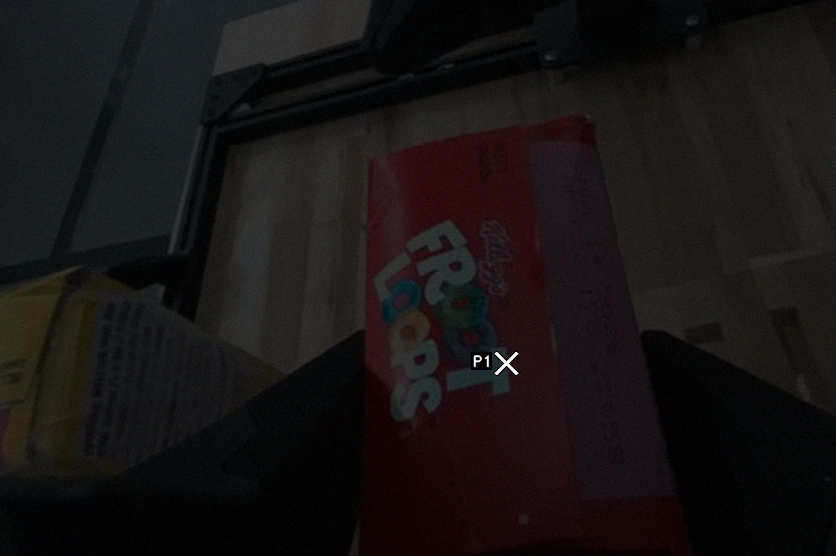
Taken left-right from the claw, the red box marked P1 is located 4 millimetres to the left.
